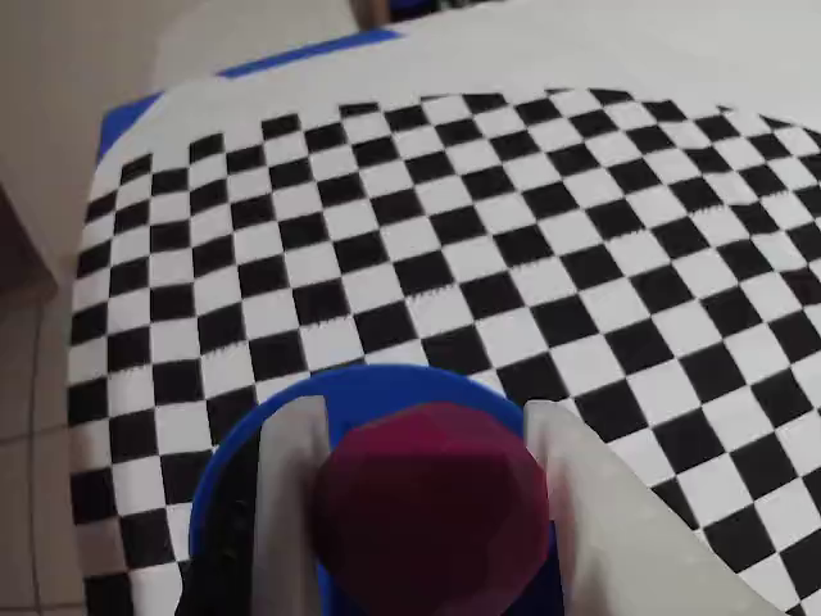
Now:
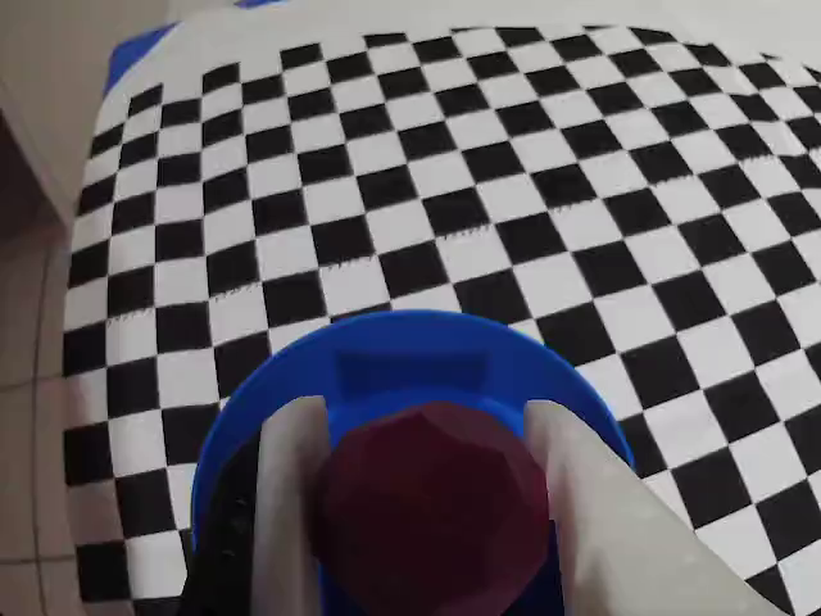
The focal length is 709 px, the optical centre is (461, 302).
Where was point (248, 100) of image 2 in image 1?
[232, 170]
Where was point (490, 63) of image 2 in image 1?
[457, 130]
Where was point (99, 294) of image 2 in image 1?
[100, 352]
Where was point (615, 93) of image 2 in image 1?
[573, 154]
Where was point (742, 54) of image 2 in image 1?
[697, 108]
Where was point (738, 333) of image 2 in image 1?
[685, 374]
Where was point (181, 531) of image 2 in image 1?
[180, 563]
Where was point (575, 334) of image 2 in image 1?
[531, 382]
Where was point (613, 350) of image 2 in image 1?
[567, 395]
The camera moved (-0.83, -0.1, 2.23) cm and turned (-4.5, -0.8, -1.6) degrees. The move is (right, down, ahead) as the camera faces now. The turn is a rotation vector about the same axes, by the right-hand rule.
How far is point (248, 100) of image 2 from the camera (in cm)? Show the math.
Same point in image 1: (232, 170)
Lens distortion: too large to triangulate
Depth ≈ 29.4 cm
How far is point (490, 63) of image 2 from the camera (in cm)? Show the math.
Same point in image 1: (457, 130)
Lens distortion: too large to triangulate
Depth ≈ 29.7 cm
